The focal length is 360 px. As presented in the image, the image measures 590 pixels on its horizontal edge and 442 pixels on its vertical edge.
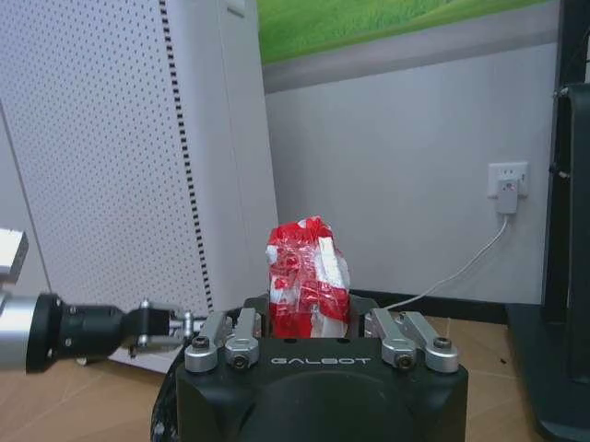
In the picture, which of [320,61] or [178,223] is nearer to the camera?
[178,223]

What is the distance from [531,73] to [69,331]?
3.302ft

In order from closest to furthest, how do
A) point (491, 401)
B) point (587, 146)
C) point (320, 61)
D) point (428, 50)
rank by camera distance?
1. point (587, 146)
2. point (491, 401)
3. point (428, 50)
4. point (320, 61)

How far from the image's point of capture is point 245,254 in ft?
2.573

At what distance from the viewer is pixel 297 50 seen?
104.2 centimetres

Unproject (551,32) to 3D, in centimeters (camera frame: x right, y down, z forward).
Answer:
(57.6, -42.5, 78.8)

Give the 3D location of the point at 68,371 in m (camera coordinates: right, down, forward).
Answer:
(-0.597, 0.396, 0.966)

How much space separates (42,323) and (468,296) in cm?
101.2

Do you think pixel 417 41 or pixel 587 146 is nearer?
pixel 587 146

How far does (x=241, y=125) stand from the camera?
767mm

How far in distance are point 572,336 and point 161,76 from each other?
0.850m

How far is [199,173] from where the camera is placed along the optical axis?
661mm

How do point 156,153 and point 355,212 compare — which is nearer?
point 156,153

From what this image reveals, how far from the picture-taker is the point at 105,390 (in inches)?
34.39

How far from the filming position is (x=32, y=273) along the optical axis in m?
1.026

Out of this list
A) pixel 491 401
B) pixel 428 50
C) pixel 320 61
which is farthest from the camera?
pixel 320 61

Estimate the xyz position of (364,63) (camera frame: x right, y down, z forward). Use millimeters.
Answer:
(201, -437, 973)

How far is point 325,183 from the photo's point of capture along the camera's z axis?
111.2cm

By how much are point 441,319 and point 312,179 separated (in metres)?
0.562

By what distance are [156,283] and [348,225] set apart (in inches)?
23.37

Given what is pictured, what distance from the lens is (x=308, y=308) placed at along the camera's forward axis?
19.8 cm

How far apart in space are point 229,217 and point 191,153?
0.149m

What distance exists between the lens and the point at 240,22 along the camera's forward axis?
75.7 cm
